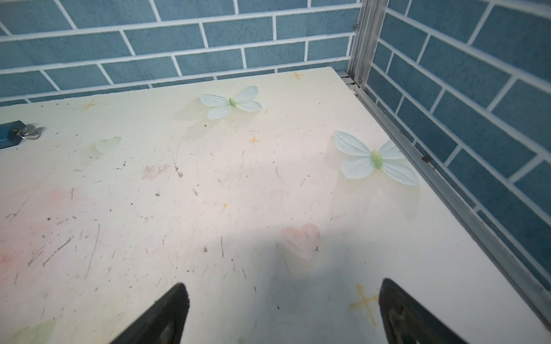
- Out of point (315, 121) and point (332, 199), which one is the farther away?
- Point (315, 121).
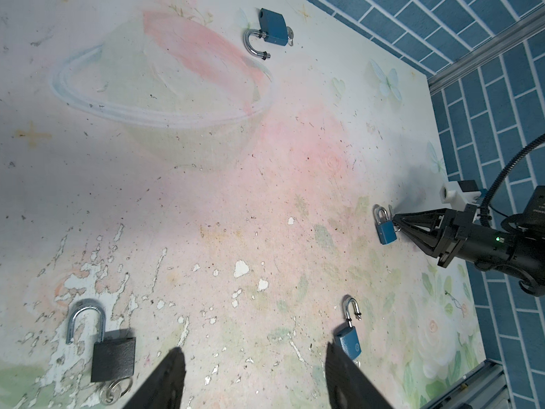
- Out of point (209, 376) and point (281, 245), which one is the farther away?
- Point (281, 245).
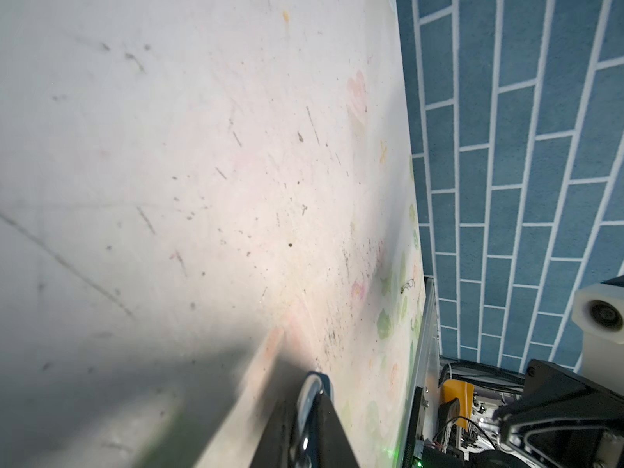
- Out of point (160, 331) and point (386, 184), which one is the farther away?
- Point (386, 184).
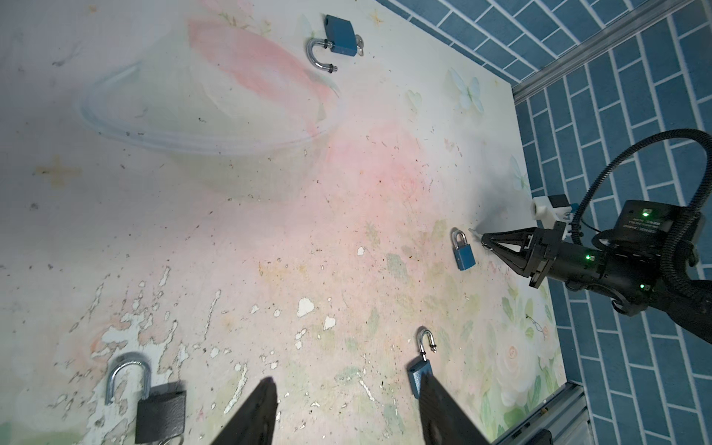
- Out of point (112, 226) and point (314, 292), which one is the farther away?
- Point (314, 292).
